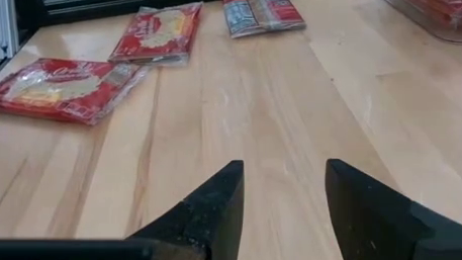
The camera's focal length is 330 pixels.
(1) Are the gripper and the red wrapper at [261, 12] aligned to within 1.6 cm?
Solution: No.
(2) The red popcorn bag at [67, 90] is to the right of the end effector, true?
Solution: No.
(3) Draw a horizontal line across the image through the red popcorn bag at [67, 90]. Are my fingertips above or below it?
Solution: In the image, the fingertips are below the red popcorn bag at [67, 90].
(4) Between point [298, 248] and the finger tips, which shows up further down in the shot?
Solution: In the shot, point [298, 248] appears further down.
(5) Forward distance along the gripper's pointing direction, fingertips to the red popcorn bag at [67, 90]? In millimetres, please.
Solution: That'd be 242 mm.
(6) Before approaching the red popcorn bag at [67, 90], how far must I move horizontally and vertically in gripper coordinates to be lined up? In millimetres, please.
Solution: It's 211 mm to the left and 42 mm down.
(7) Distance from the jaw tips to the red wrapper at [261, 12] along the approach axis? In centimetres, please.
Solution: Looks like 40.0 cm.
